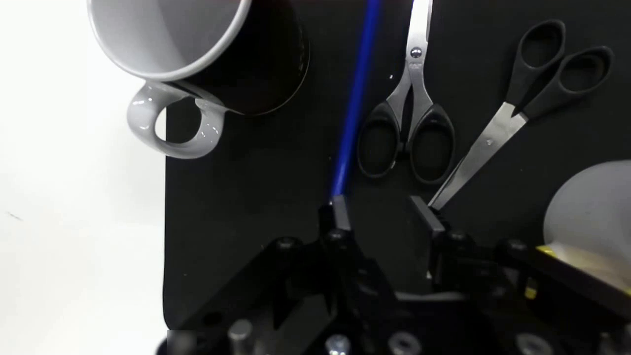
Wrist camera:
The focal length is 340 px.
depth at the mat at (246, 207):
25.0 cm
depth at the spot at (539, 228):
20.1 cm
depth at the blue pen at (355, 98):
22.7 cm
depth at the spot at (77, 18):
29.5 cm
depth at the spot at (502, 88):
20.6 cm
depth at the spot at (575, 22):
19.7 cm
spatial distance the spot at (428, 182) to the mat at (246, 207):
12.9 cm
measured distance the spot at (450, 140) to the blue pen at (355, 98):
6.7 cm
